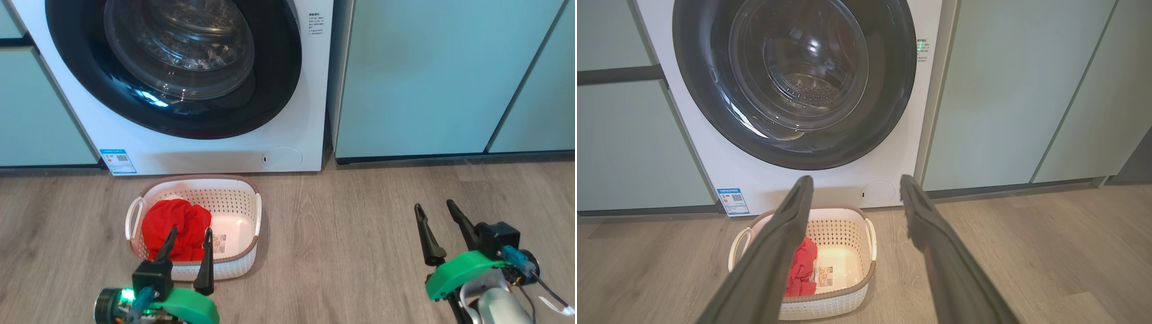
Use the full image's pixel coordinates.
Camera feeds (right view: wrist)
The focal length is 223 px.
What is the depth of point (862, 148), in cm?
55.5
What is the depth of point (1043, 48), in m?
0.529
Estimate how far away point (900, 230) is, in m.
0.704
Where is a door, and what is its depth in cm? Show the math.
Pixel: (891, 113)
Edge pixels: (685, 85), (913, 85)
Apparent size = 913 − 685 = 228 px
Actual size ≈ 47.9 cm
Depth = focal length × actual size / apparent size = 223 × 47.9 / 228 = 46.8 cm
